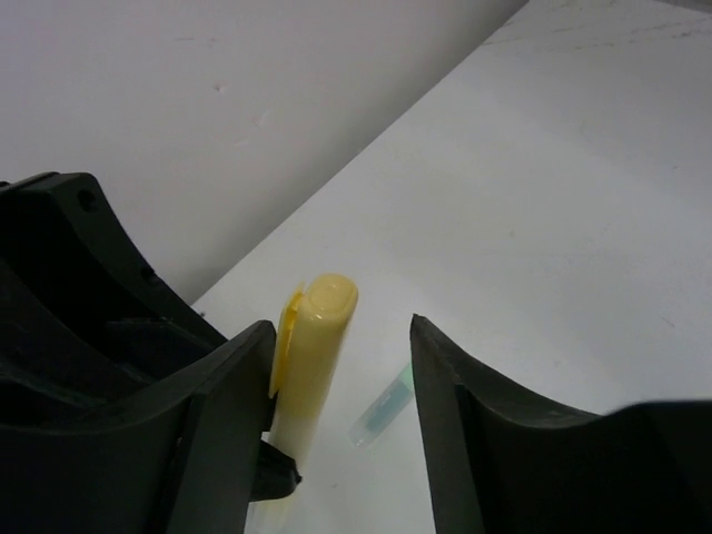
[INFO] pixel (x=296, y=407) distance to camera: 0.134 m
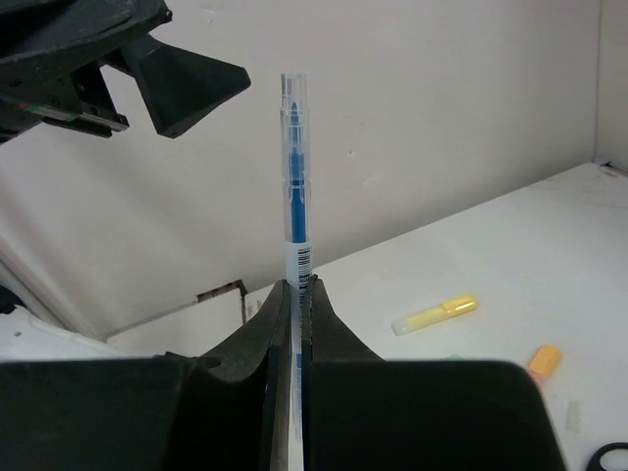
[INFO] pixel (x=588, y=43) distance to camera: 0.650 m
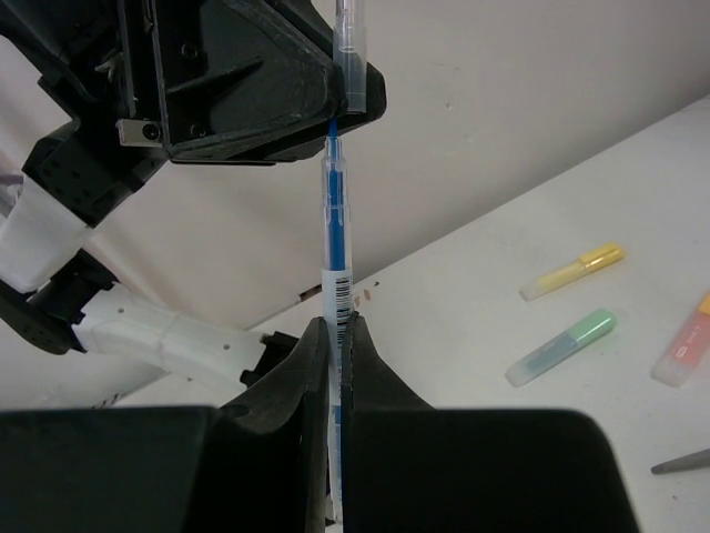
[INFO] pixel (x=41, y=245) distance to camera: 0.353 m
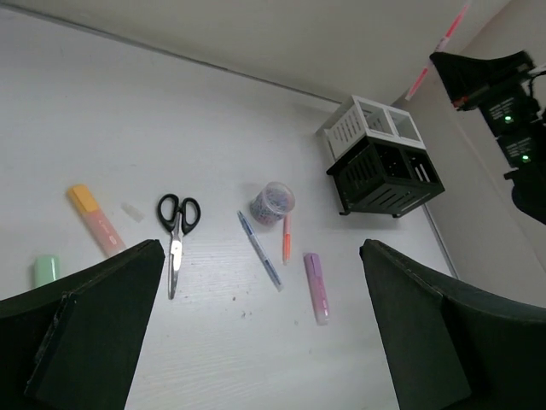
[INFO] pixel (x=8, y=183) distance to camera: 0.408 m
